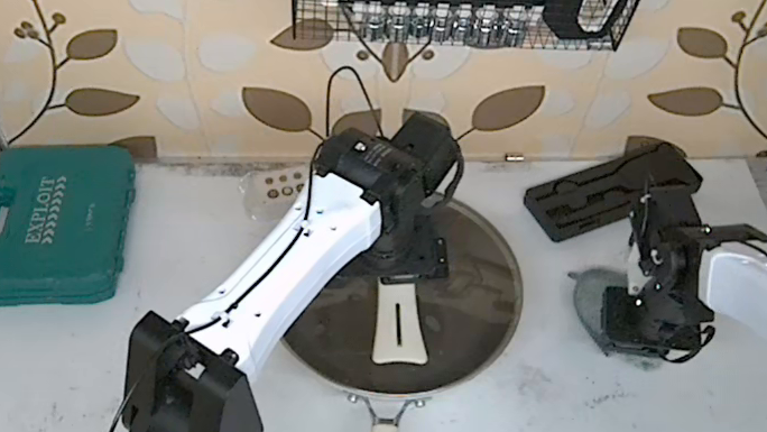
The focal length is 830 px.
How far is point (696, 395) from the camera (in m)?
0.984
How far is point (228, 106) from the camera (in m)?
1.183
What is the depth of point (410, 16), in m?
0.879
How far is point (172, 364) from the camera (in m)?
0.616
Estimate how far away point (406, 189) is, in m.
0.677
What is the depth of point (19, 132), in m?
1.238
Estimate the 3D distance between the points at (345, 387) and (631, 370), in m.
0.348
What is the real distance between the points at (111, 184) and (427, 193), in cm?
57.2
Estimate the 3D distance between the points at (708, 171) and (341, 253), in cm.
79.0
